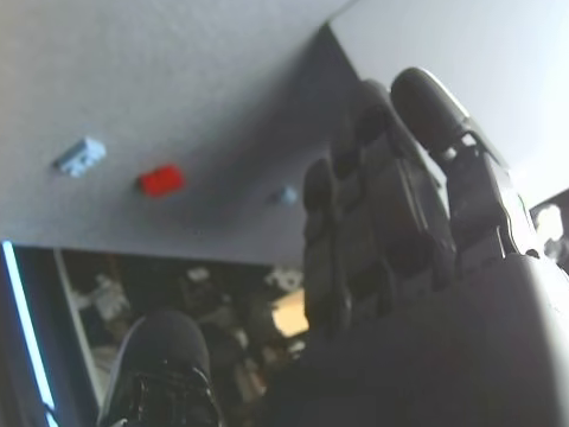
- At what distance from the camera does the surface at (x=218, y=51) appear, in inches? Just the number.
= 11.3
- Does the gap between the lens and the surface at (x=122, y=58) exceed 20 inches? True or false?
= false
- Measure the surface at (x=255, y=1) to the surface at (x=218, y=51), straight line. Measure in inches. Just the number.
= 1.7
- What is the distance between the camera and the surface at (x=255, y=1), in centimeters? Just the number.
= 26.2
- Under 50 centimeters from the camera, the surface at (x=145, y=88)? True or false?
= true
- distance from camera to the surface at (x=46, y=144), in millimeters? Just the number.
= 311
